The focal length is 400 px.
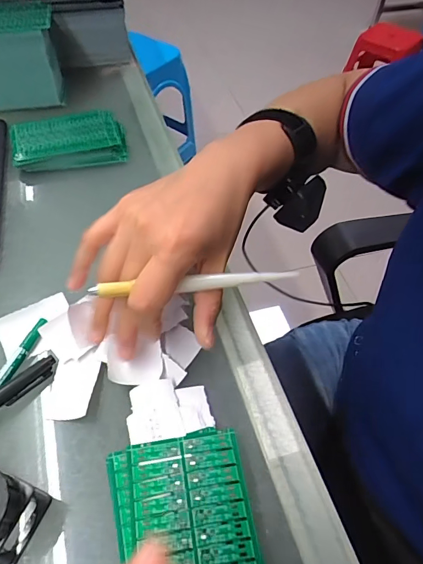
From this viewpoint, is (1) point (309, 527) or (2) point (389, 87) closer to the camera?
(1) point (309, 527)

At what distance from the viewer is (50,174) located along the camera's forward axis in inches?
16.84

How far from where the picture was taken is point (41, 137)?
43.8 cm

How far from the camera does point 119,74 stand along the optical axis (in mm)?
582

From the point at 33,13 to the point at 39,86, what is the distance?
3.12 inches

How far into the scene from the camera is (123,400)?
278 mm

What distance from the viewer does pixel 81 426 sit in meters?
0.269

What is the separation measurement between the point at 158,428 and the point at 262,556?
0.305 ft

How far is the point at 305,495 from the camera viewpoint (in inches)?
9.97

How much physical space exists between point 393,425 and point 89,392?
270 mm

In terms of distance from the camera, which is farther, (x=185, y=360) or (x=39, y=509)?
(x=185, y=360)

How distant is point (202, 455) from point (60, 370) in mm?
122

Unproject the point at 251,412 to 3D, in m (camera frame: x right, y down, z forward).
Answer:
(0.028, 0.093, 0.284)

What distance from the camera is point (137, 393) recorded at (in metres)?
0.278

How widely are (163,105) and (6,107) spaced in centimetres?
100.8

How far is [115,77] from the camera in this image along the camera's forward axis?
1.889ft

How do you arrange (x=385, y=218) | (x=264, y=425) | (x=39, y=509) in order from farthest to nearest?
(x=385, y=218) > (x=264, y=425) > (x=39, y=509)

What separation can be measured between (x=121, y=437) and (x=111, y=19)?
1.765 ft

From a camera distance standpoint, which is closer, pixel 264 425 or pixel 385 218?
pixel 264 425

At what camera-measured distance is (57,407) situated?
0.900ft

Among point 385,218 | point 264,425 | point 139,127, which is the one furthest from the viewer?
point 385,218

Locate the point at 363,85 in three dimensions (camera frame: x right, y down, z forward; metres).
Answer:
(0.131, -0.169, 0.348)

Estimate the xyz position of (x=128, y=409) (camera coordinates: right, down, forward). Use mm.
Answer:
(-58, 89, 274)
